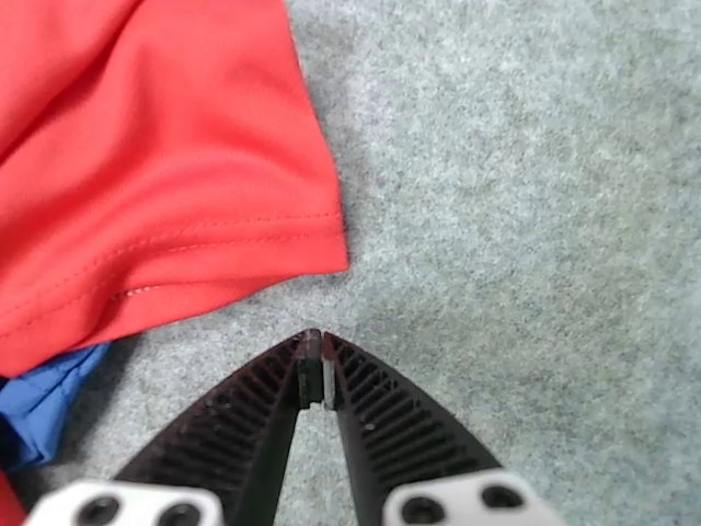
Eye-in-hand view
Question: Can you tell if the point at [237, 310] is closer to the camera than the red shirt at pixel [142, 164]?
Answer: No.

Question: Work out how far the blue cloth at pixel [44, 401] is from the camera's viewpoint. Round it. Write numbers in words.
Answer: Five inches.

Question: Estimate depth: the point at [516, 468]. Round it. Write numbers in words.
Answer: Six inches.

